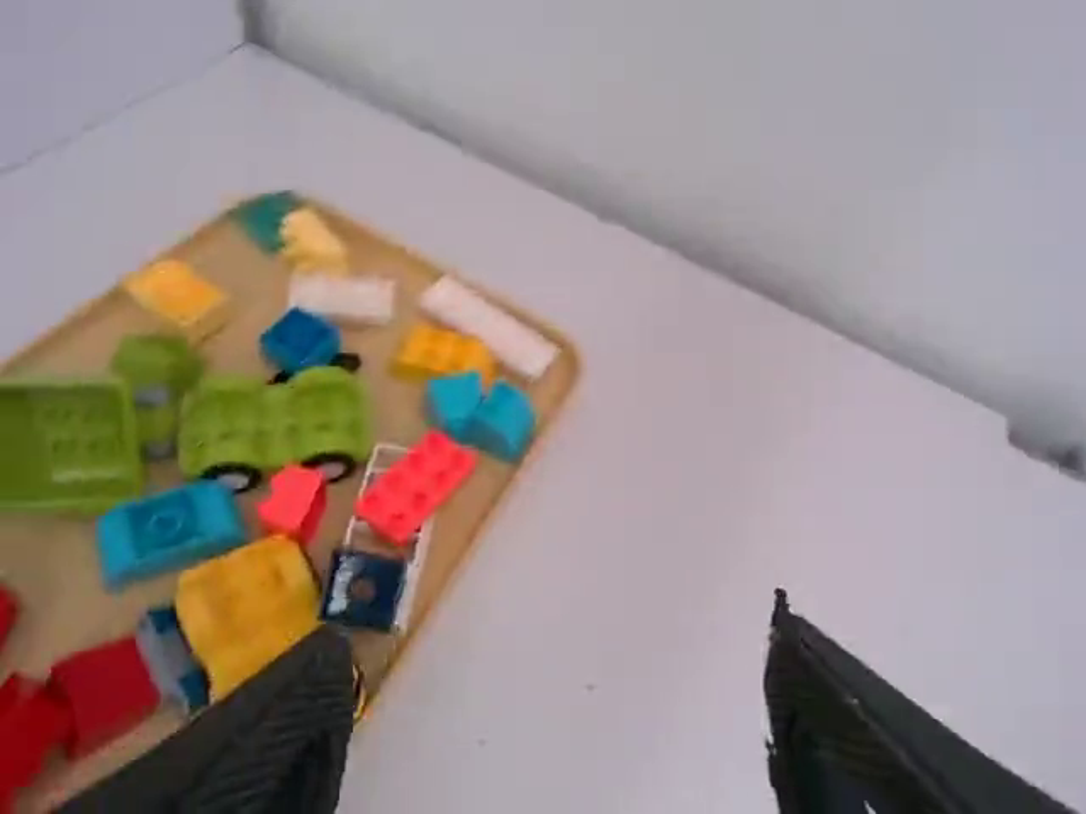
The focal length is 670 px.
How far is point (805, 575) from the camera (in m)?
0.40
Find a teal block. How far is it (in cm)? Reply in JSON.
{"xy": [453, 397], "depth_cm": 37.7}
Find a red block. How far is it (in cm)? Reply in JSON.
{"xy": [419, 482], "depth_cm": 34.8}
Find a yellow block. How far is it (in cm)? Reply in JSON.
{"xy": [246, 602], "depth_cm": 29.8}
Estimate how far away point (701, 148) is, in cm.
50.0
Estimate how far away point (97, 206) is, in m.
0.44
